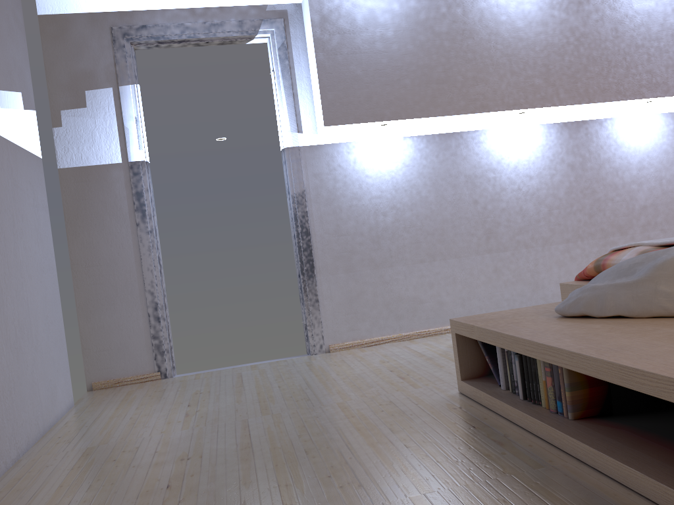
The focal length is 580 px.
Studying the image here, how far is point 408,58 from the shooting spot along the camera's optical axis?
11.7 ft

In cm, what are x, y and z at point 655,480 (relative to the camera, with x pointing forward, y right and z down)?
(130, 71, 51)

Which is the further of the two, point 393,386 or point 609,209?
point 609,209

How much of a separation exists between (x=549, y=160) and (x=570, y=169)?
6.5 inches

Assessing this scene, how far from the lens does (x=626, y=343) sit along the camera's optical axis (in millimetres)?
1564

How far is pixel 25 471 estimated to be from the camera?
2.10 metres

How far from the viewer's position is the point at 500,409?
2034mm

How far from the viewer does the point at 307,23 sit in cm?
358

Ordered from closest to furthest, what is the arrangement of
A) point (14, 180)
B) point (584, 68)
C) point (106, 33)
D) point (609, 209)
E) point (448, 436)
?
point (448, 436), point (14, 180), point (106, 33), point (584, 68), point (609, 209)

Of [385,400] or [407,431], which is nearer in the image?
[407,431]

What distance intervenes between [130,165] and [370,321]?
5.74 feet

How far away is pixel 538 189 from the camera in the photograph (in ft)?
13.0

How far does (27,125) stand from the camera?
2.89 m

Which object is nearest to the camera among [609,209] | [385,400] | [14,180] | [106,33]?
[385,400]

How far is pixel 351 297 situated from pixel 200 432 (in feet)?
5.26

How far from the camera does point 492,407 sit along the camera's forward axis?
6.89 feet

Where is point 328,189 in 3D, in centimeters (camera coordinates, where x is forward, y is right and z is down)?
(369, -6, -40)

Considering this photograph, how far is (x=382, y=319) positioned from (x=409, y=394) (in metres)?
1.29

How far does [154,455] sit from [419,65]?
105 inches

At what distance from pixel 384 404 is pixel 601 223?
248 centimetres

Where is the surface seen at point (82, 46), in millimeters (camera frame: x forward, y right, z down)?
(3424, -1492, -1210)

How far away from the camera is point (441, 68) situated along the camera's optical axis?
142 inches

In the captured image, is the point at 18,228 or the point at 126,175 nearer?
the point at 18,228
